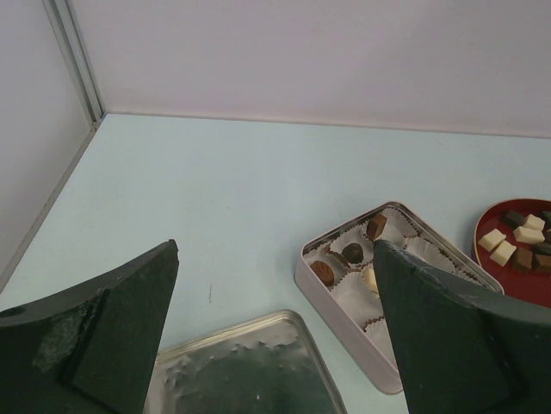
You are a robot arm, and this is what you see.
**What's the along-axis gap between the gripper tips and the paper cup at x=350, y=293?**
Approximately 101 millimeters.

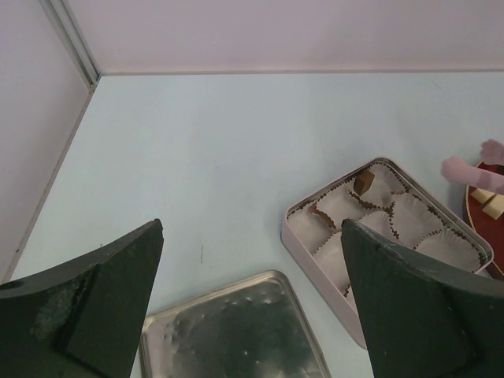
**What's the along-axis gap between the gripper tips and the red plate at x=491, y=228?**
Approximately 142 millimeters.

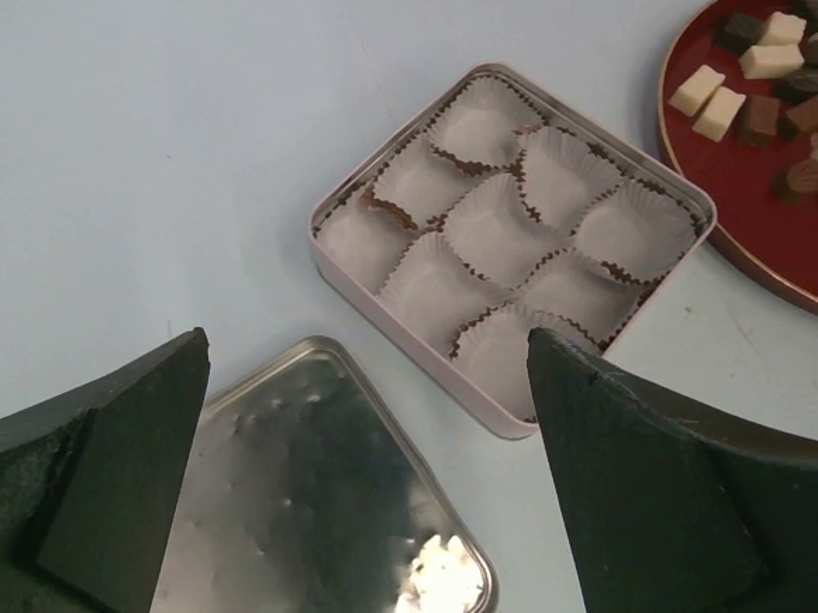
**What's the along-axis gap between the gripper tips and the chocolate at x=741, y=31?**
Approximately 325 millimeters.

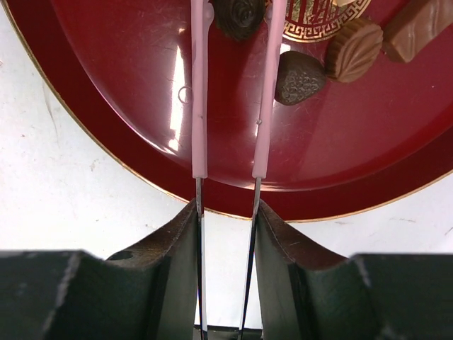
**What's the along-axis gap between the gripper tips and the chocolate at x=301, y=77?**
Approximately 55 millimeters.

